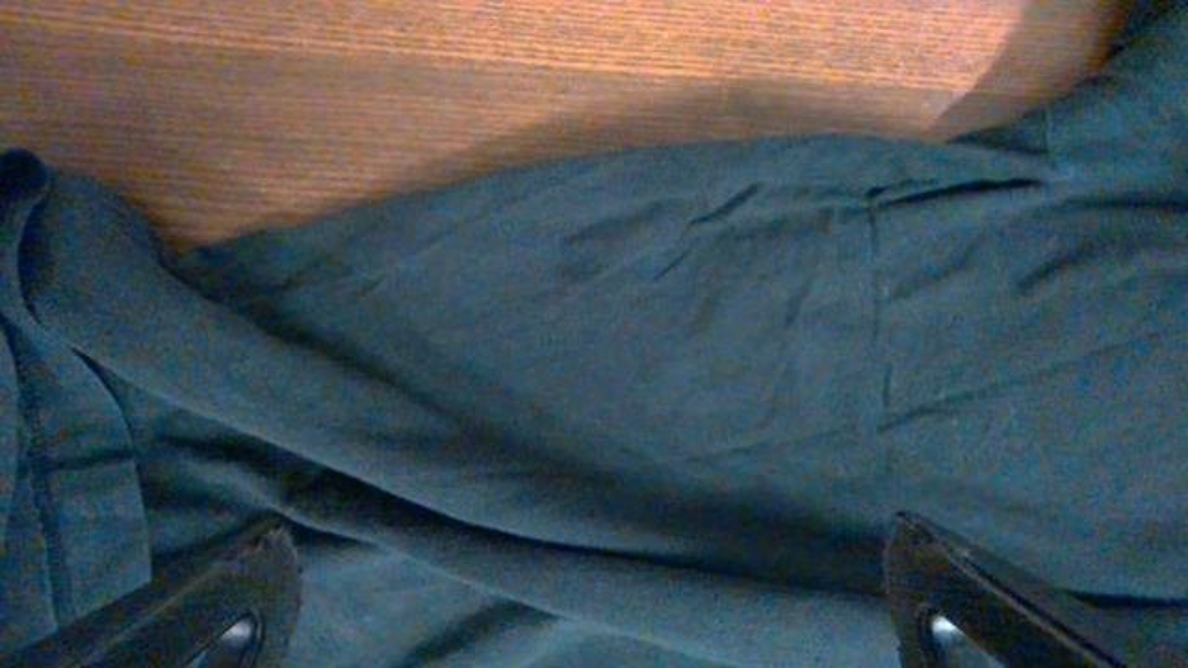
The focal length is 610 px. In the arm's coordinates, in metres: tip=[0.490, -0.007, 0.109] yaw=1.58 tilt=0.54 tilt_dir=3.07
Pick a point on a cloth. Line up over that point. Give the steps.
Cloth: pixel (587, 383)
Spot straight below the gripper: (576, 458)
Gap right in the image ≈ 0.003 m
Gap up in the image ≈ 0.026 m
Image right, in the arm's axes = (cos(yaw), sin(yaw)) = (cos(1.58), sin(1.58)) = (-0.009, 1.000)
Image up, in the arm's axes = (-sin(yaw), cos(yaw)) = (-1.000, -0.009)
Move = gap right × image right + gap up × image up = 0.003 × (-0.009, 1.000) + 0.026 × (-1.000, -0.009) = (-0.026, 0.003) m
New position = tip + move = (0.490, -0.007) + (-0.026, 0.003) = (0.464, -0.004) m
Distance to move = √((-0.026)² + 0.003²) = 0.026 m
Lined up already (within 0.02 m)? 0.026 ≥ 0.02, so no
